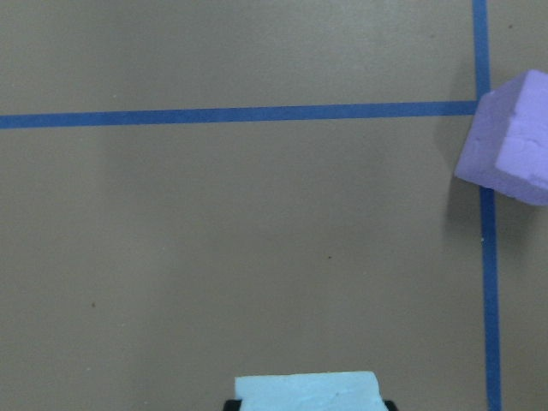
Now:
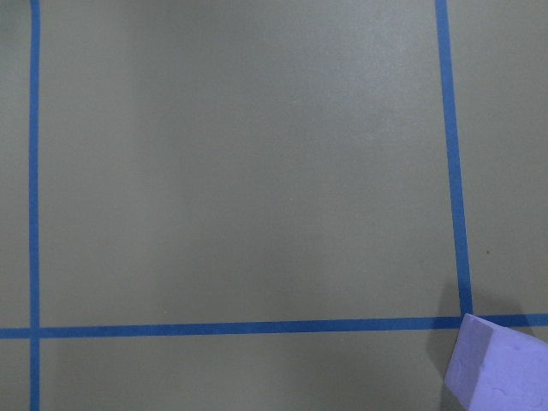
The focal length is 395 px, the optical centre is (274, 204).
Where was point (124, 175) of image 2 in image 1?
out of view
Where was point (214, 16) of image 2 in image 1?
out of view
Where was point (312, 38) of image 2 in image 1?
out of view
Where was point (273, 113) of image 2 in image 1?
out of view
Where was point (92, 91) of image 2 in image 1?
out of view
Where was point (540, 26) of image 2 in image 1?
out of view
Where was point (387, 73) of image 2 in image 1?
out of view
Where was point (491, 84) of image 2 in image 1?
out of view
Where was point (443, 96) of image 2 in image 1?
out of view
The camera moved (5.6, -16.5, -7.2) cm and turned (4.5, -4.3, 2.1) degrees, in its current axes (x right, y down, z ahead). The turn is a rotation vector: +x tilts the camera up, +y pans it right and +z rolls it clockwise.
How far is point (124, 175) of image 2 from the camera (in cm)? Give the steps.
In image 1: out of view, so can't triangulate
Depth ~ 37.9 cm
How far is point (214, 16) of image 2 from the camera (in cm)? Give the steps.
In image 1: out of view, so can't triangulate
Depth ~ 38.2 cm
